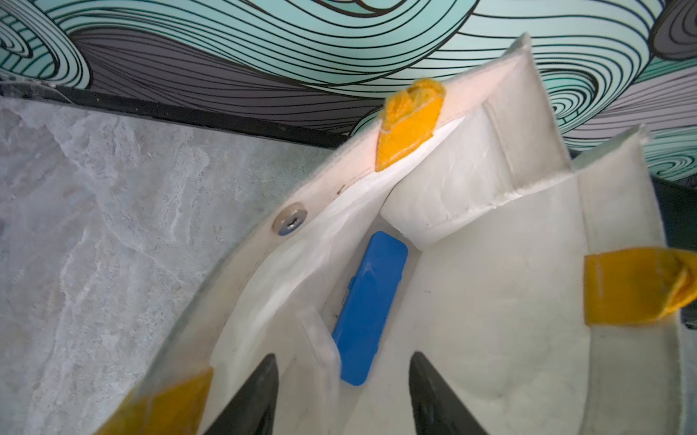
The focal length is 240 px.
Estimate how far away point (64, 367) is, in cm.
21.9
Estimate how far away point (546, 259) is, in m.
0.170
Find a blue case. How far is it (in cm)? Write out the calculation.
Pixel: (374, 284)
Edges: (345, 301), (387, 315)
Apparent span = √((387 - 345)² + (315 - 301)²) = 44 px
Physical span ≈ 5.1 cm
Depth = focal length · physical span / apparent span = 240 · 5.1 / 44 = 27.8 cm
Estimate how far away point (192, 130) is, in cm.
31.0
